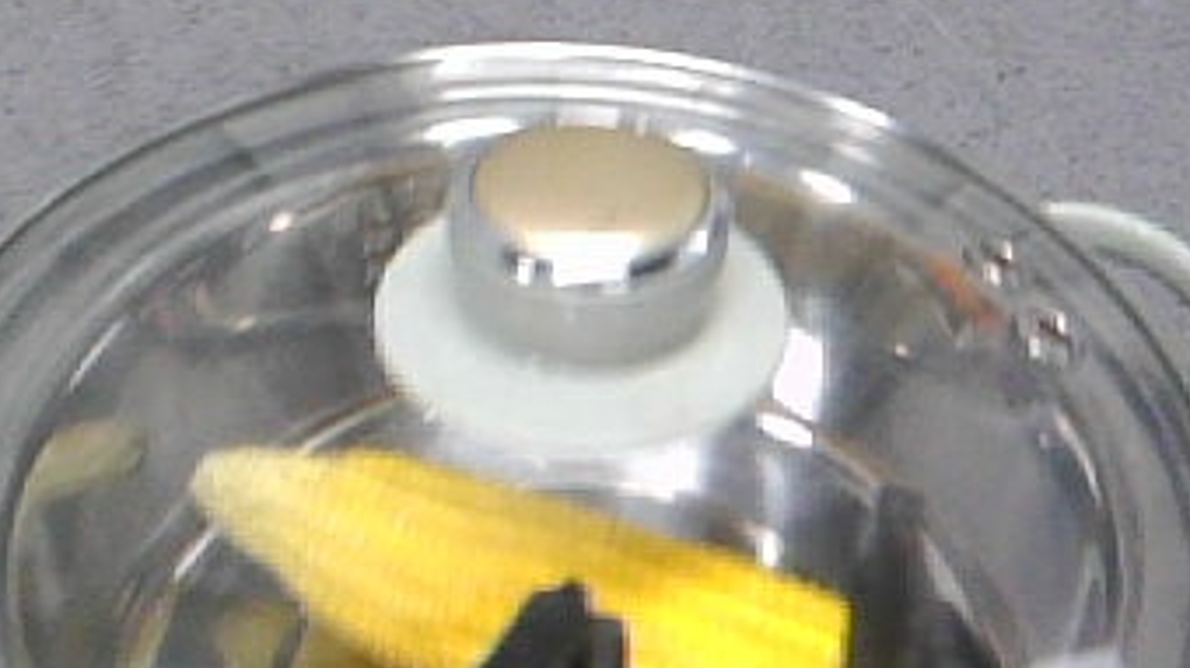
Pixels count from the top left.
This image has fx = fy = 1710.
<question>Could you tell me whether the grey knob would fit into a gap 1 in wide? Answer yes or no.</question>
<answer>no</answer>
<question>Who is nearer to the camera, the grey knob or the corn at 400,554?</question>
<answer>the grey knob</answer>
